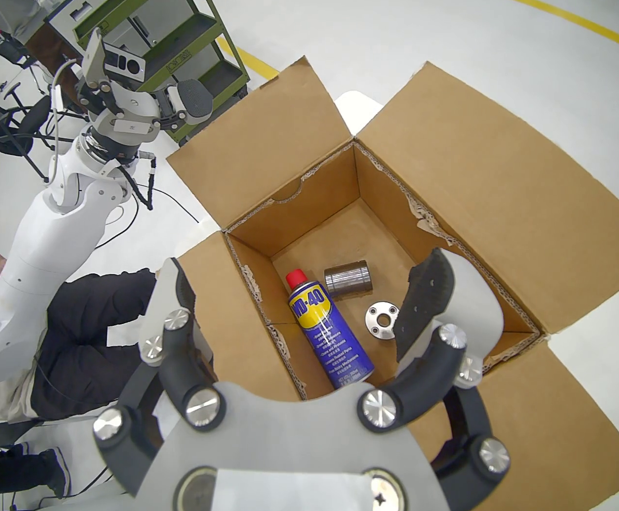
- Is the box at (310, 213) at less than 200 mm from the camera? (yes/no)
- no
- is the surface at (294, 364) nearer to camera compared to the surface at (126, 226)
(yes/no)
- yes
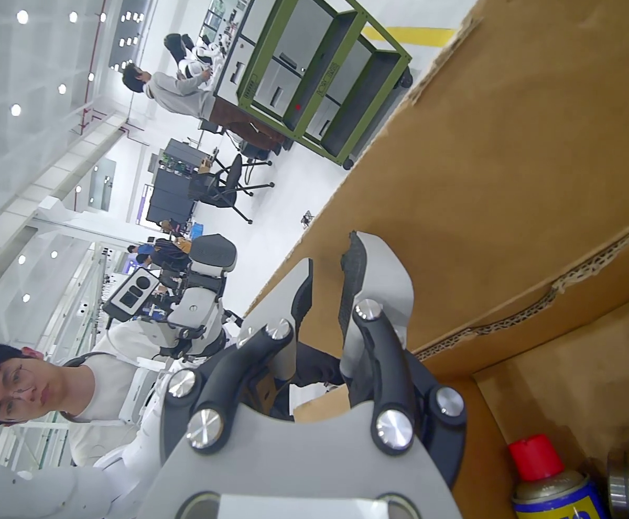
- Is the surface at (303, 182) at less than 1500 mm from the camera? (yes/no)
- no
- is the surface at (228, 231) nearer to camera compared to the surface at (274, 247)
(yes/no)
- no
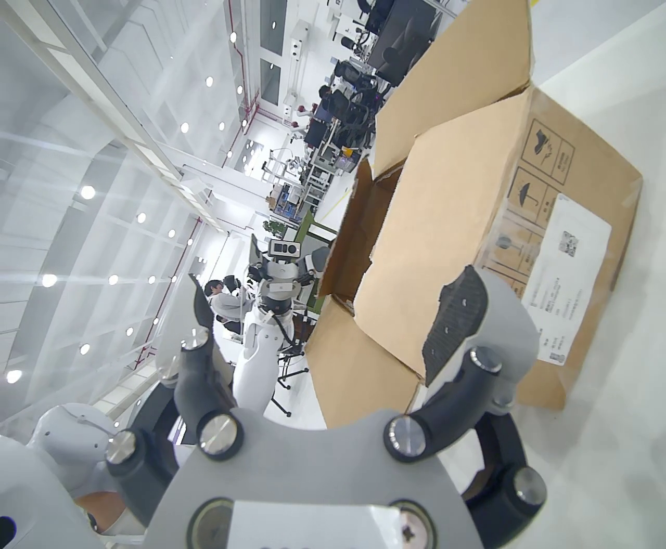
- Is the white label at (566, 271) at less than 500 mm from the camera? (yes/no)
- yes
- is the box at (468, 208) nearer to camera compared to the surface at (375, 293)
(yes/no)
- yes
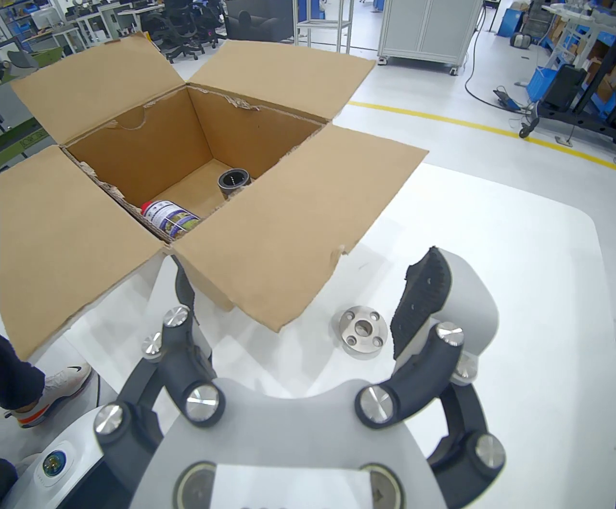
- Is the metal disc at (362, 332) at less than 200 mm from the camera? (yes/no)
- no
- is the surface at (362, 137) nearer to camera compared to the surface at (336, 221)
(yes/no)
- no
